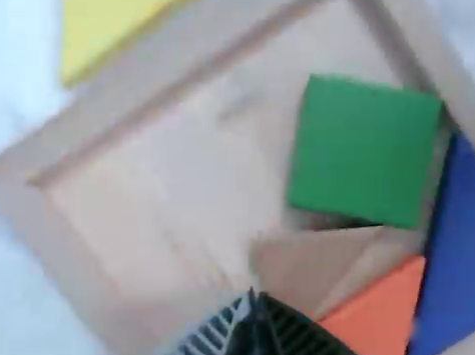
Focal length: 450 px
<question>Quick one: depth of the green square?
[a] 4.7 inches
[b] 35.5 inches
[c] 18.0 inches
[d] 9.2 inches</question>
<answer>[a]</answer>
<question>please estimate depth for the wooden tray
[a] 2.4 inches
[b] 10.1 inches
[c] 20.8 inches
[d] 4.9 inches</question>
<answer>[d]</answer>
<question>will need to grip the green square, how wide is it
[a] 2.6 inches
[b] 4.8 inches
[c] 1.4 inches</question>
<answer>[c]</answer>
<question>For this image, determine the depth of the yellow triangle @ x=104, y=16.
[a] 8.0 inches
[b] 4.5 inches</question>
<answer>[b]</answer>
